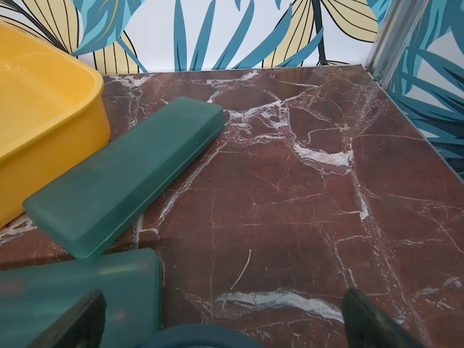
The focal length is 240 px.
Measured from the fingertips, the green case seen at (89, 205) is 12.5 cm away.
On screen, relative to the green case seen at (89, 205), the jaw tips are lower.
